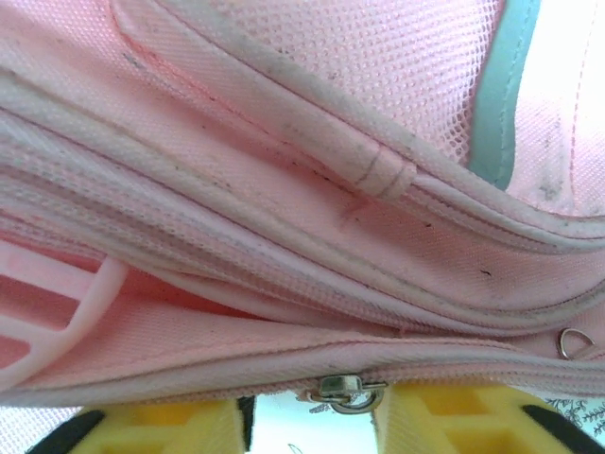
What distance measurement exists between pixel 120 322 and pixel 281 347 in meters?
0.031

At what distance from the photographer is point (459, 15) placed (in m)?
0.076

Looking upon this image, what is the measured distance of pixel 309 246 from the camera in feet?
0.224

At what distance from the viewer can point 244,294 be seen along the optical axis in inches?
2.81

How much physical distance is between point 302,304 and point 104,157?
0.143 feet

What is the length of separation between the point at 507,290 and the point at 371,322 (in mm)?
33

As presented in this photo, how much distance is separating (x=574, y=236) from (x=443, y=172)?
39 mm

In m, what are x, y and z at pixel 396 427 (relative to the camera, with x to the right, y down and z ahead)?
(0.017, 0.038, 0.069)

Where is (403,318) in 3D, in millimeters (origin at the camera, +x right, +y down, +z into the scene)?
(20, 19, 76)

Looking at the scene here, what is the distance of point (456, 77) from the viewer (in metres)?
0.076

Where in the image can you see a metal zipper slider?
[345, 390]

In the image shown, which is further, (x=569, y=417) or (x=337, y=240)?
(x=569, y=417)

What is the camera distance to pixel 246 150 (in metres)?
0.067

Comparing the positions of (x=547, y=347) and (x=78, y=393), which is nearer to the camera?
(x=78, y=393)

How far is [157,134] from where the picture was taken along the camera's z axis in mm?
61

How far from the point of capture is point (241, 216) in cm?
6.4

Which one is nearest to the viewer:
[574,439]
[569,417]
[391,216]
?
[574,439]

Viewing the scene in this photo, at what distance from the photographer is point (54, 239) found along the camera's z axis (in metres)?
0.063
